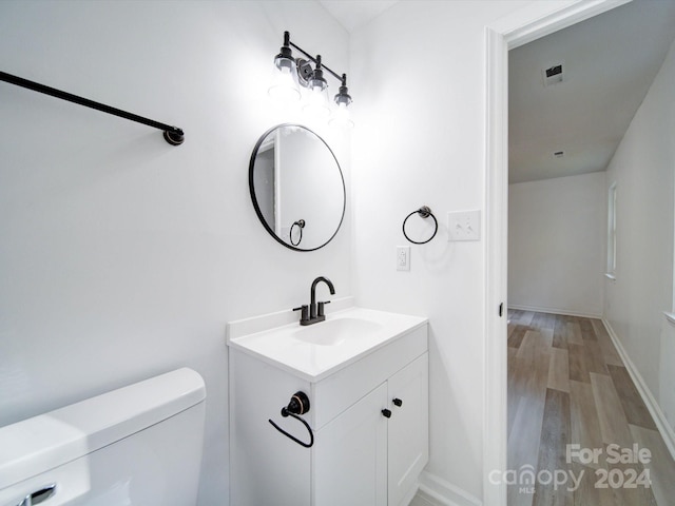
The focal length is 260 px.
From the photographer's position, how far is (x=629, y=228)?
282 cm

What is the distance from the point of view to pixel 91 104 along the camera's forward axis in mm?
689

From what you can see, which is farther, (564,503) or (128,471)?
(564,503)

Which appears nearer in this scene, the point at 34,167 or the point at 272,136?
the point at 34,167

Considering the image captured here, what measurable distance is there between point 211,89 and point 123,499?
1239 millimetres

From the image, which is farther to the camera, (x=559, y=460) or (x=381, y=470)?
(x=559, y=460)

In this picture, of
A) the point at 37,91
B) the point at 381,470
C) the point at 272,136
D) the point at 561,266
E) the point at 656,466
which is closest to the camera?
the point at 37,91

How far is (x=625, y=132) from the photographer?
117 inches

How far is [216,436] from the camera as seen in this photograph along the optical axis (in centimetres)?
99

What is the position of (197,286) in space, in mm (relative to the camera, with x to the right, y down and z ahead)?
(-499, 119, 943)

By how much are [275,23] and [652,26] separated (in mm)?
2188

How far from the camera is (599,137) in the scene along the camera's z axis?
3.14 meters

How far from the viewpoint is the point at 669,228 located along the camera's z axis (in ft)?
5.65

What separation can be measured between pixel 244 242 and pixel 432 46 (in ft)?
4.28

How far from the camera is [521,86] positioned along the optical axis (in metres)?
2.18

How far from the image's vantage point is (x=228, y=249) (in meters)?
1.03

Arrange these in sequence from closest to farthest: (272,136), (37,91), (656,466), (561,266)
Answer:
(37,91) < (272,136) < (656,466) < (561,266)

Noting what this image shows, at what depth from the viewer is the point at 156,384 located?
2.51ft

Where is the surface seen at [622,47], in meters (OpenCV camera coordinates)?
(1.87, -1.34, 1.73)

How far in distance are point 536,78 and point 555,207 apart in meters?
3.67

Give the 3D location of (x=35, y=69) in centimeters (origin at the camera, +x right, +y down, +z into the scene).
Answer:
(-75, -46, 66)

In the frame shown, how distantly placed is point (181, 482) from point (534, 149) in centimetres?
456

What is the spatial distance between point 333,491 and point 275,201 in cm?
106
